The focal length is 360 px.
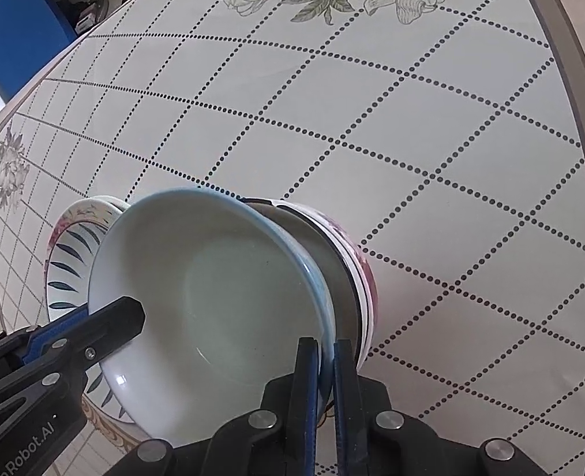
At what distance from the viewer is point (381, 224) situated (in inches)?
8.36

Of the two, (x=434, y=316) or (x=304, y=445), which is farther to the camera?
(x=434, y=316)

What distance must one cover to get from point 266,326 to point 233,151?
0.444 feet

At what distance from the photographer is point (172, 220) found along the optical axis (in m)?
0.153

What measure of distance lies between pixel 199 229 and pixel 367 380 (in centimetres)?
10.7

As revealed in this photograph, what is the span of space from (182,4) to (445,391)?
0.382 m

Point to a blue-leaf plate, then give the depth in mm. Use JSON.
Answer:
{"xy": [65, 263], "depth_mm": 295}

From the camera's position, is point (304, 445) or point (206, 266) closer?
point (304, 445)

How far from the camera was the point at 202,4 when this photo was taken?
25.8 cm

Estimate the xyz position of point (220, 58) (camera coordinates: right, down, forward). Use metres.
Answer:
(-0.059, -0.141, 0.252)

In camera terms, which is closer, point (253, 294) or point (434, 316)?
point (253, 294)

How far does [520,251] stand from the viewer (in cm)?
17.9

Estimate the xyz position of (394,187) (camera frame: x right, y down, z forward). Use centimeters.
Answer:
(6.1, -3.1, 20.8)

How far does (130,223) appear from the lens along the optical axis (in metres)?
0.142

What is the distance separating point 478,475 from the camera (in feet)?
0.184

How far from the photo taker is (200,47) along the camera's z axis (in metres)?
0.259

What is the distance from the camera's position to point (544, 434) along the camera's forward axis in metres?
0.171

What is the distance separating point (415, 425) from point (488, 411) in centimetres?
16.8
